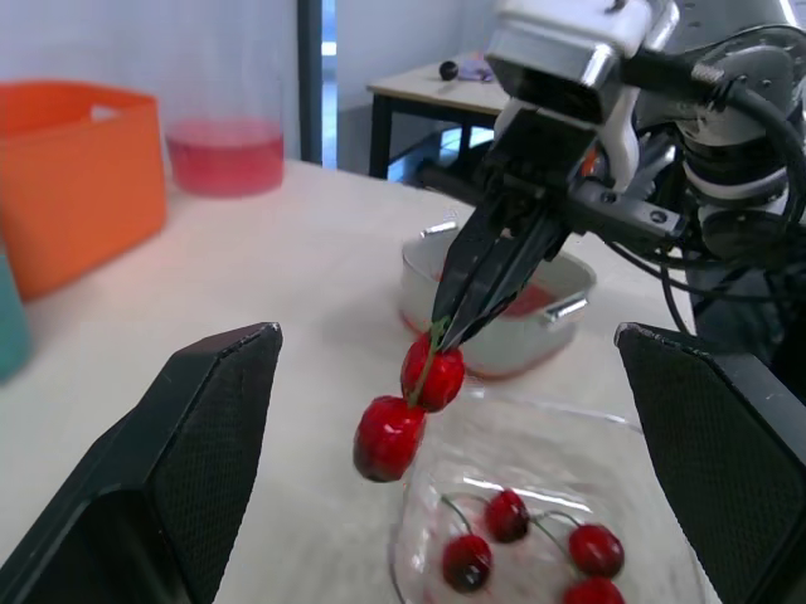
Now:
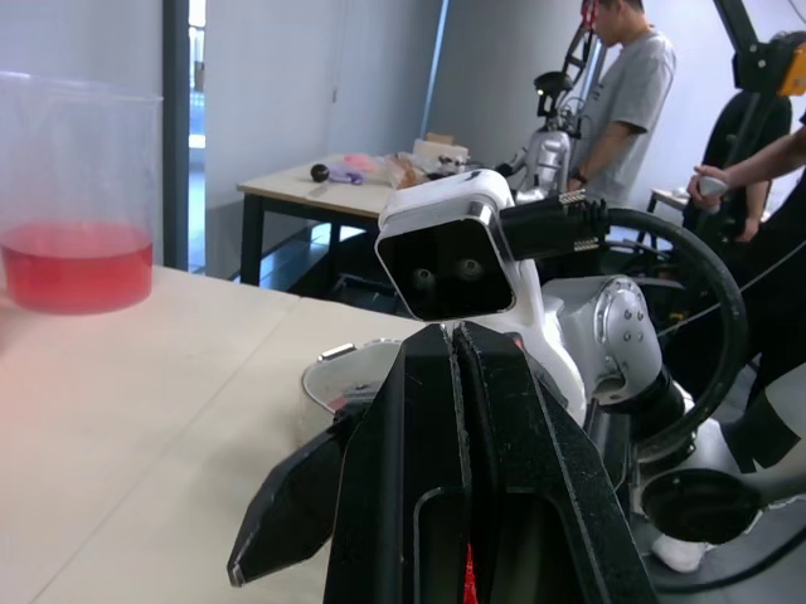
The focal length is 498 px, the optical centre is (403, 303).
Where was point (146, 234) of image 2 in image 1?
[277, 128]
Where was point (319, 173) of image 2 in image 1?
[447, 70]
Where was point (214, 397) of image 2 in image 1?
[332, 268]
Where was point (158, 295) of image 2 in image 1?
[289, 184]
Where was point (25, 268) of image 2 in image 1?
[183, 156]
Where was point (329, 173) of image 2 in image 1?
[458, 70]
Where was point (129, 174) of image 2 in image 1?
[261, 67]
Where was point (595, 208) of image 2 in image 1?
moved
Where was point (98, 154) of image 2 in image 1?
[235, 48]
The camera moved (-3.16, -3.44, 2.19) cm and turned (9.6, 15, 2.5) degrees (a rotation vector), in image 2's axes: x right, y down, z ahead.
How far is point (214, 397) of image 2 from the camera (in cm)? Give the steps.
Match in image 1: (332, 268)
Lens distortion: small
Corrected for the turn = (332, 268) rotated by (-9.6, -15, -2.5) degrees = (190, 359)
Disparity in y = 359 - 397 = -38 px
Pixels from centre = 359 - 303 = 56 px
Depth = (focal length * move down - pixels from centre * move ahead) / disparity = (498 * (-3.44) - 56 * 2.19) / (-38) = (-1713.12 - 122.64) / (-38) = -1835.76 / (-38) = 48.3 cm
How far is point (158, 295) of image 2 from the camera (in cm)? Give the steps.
Match in image 1: (289, 184)
Lens distortion: small
Corrected for the turn = (289, 184) rotated by (-9.6, -15, -2.5) degrees = (141, 271)
Disparity in y = 271 - 295 = -24 px
Pixels from centre = 271 - 303 = -32 px
Depth = (focal length * move down - pixels from centre * move ahead) / disparity = (498 * (-3.44) - (-32) * 2.19) / (-24) = (-1713.12 - (-70.08)) / (-24) = -1643.04 / (-24) = 68.5 cm
